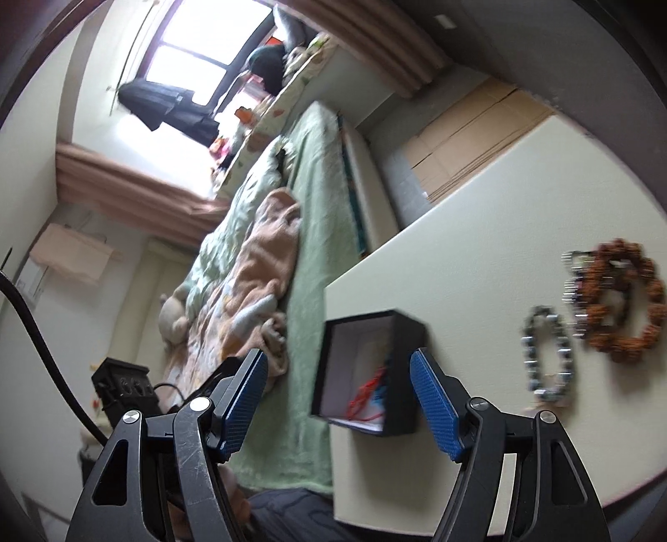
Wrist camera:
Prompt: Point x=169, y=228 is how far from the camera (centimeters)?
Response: Roughly 186.9 centimeters

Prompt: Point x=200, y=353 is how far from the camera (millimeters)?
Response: Roughly 911 millimeters

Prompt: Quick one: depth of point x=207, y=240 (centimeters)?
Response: Roughly 129.1 centimeters

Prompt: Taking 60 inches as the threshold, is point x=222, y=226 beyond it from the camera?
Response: No

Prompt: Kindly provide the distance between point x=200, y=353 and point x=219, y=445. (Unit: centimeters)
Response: Roughly 102.0 centimeters

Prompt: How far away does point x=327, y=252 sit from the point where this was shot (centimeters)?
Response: Roughly 48.7 centimeters

